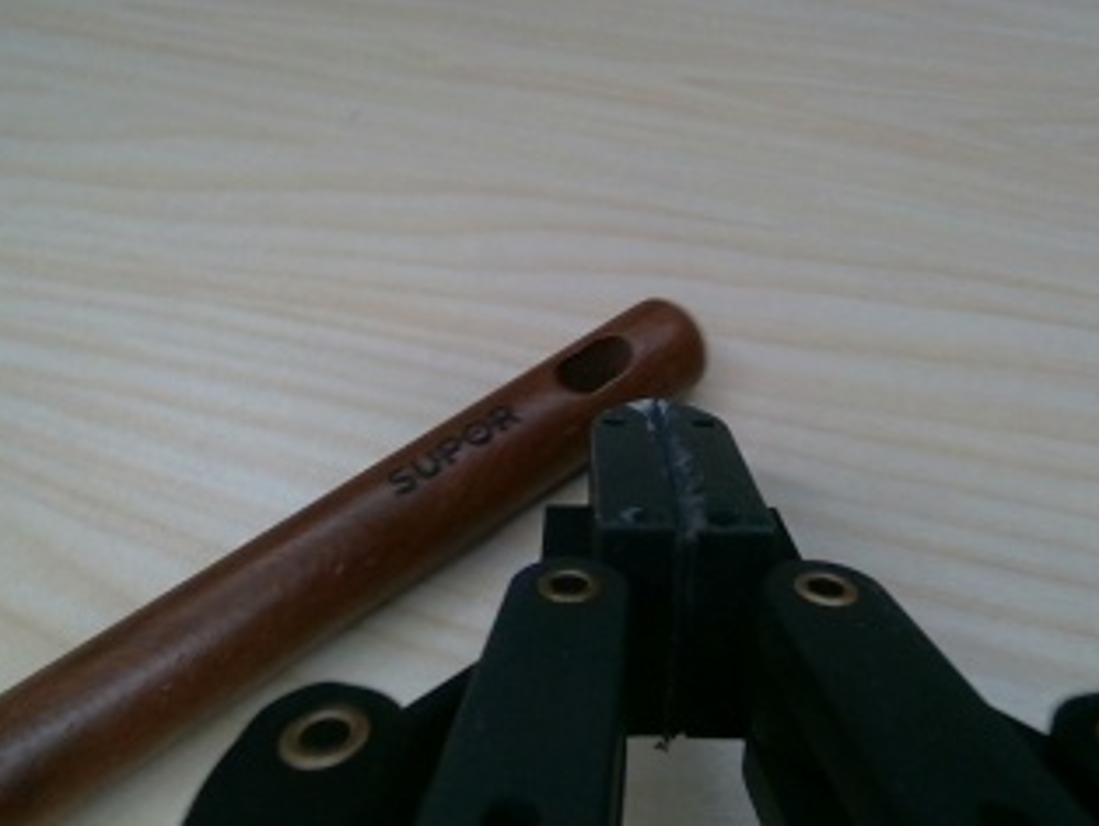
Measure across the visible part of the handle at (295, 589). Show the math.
Real size ~ 1.7 cm
Edge pixels: (263, 536), (323, 635)
Size in the image = sqrt((323 - 263)**2 + (635 - 536)**2) = 116 px
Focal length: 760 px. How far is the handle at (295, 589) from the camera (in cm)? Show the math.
Depth = focal length * real size / size in the image = 760 * 1.7 / 116 = 11.1 cm
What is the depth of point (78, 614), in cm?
11.9
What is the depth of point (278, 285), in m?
0.161
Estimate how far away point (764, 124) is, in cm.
18.6
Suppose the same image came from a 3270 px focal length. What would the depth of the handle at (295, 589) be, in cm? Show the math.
Depth = focal length * real size / size in the image = 3270 * 1.7 / 116 = 47.9 cm
